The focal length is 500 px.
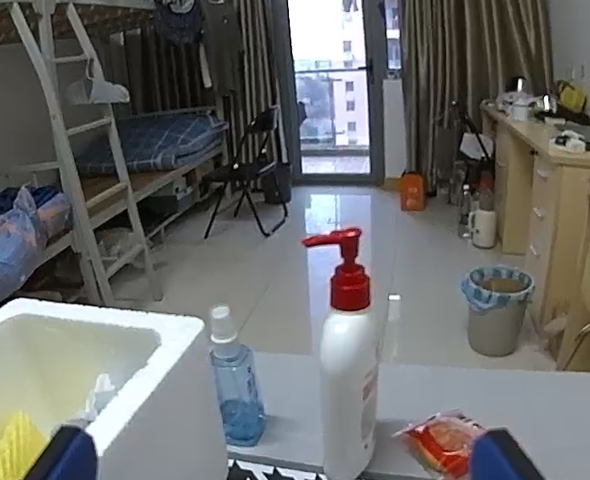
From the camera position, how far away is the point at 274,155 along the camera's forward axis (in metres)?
3.509

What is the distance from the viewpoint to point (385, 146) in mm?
3795

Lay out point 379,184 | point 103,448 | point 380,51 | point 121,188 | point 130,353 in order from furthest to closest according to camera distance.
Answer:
point 379,184 → point 380,51 → point 121,188 → point 130,353 → point 103,448

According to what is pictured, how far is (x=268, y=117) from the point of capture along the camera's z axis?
279.4 cm

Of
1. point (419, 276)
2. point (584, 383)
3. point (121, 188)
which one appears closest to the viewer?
point (584, 383)

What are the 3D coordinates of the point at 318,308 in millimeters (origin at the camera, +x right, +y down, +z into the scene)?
(102, 298, 2125)

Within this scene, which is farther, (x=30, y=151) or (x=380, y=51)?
(x=380, y=51)

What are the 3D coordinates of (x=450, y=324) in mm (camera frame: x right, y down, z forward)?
(637, 334, 1925)

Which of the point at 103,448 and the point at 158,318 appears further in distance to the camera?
the point at 158,318

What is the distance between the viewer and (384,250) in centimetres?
268.1

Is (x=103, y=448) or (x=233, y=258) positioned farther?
(x=233, y=258)

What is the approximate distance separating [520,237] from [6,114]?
10.037ft

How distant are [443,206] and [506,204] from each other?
37.57 inches

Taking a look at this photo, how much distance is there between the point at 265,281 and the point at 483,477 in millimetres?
2326

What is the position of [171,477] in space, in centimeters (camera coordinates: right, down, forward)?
(-6.8, 12.9, 24.2)

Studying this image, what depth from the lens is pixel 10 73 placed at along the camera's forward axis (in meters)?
2.603

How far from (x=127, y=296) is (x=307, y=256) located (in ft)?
3.203

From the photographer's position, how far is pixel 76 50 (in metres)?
3.079

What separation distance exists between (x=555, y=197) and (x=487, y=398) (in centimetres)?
136.8

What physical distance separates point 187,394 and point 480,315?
1.544 m

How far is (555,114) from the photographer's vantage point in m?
2.408

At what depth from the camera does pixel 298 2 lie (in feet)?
11.835

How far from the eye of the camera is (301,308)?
2.135 metres
